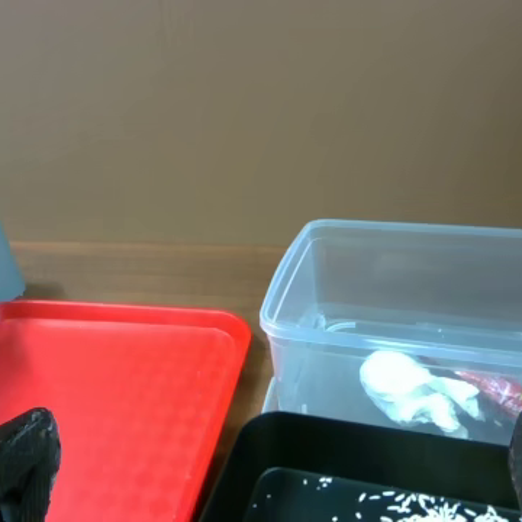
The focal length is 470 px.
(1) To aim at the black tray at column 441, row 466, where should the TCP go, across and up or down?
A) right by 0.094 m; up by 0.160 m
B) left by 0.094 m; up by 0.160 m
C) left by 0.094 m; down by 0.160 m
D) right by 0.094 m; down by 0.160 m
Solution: D
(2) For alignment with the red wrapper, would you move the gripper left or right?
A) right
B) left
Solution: A
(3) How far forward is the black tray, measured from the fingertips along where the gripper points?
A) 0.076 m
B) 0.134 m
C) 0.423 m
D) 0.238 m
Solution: B
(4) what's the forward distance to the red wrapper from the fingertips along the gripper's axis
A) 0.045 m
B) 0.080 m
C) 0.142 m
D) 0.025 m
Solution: C
